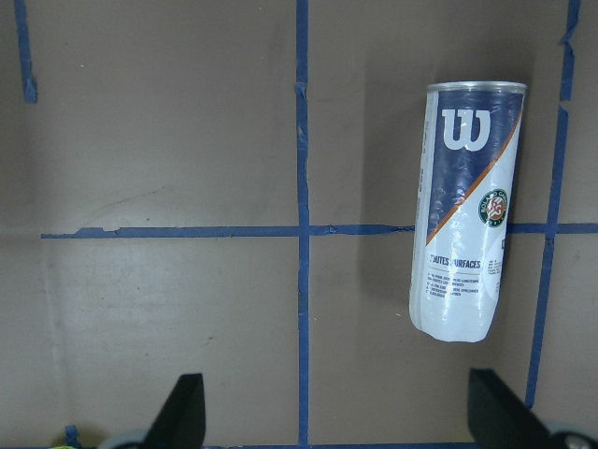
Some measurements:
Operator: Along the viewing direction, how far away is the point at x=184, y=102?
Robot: 38.4 cm
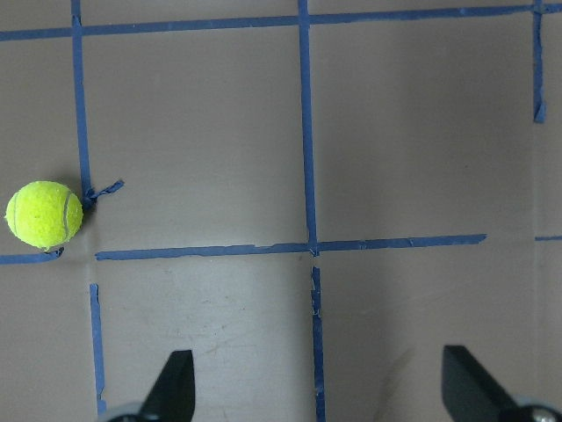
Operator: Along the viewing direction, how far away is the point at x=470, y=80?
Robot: 42.6 cm
